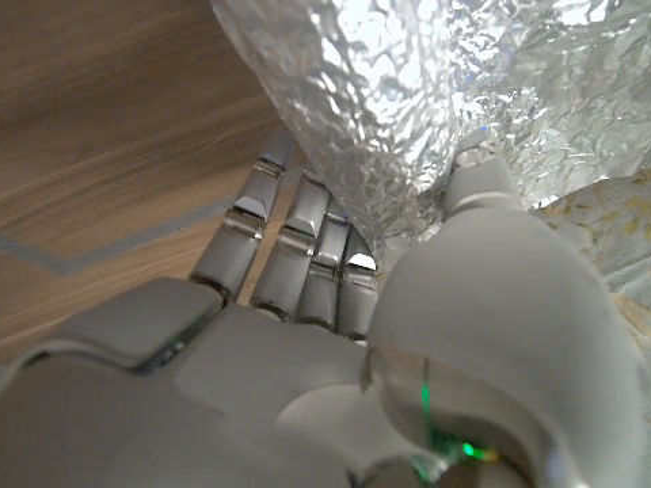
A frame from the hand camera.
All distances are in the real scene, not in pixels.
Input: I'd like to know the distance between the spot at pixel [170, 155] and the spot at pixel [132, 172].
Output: approx. 0.03 metres
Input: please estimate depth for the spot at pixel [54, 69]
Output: approx. 0.18 metres
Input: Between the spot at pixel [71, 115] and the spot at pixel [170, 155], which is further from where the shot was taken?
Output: the spot at pixel [170, 155]
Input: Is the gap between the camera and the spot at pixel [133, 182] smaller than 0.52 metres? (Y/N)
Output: Y
